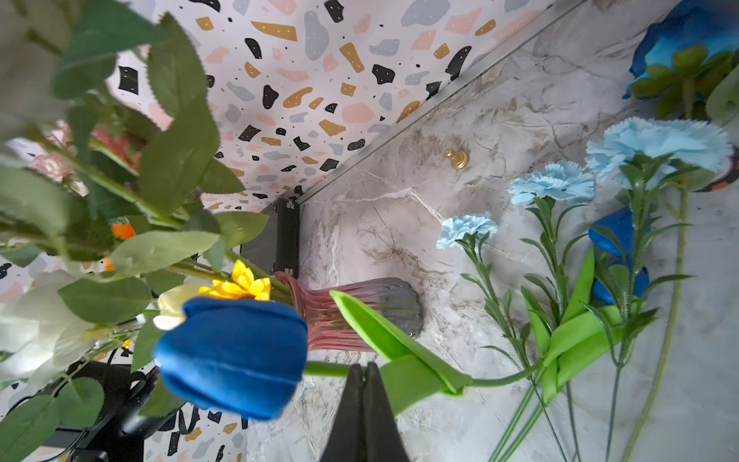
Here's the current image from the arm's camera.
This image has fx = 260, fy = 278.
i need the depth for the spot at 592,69 281 mm
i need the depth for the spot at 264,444 692 mm
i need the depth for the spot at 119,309 215 mm
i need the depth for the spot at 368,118 513 mm
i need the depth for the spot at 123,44 87 mm
